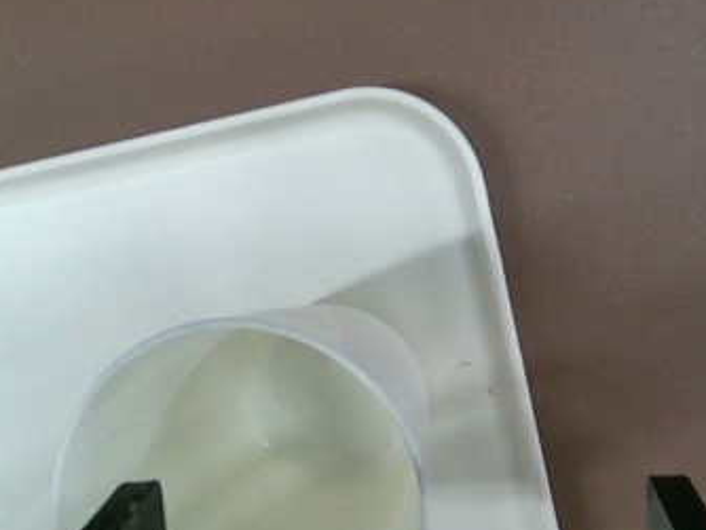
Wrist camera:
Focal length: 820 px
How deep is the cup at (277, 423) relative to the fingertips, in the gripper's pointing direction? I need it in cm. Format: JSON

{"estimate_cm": 7.5}

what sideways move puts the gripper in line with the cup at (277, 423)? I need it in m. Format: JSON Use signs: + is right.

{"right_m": -0.042}

